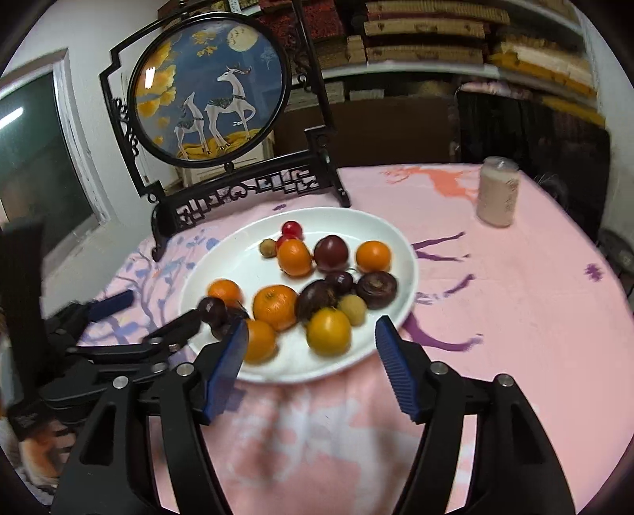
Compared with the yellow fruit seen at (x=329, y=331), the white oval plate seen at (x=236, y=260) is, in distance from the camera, farther.
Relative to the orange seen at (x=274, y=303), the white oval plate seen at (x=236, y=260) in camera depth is farther.
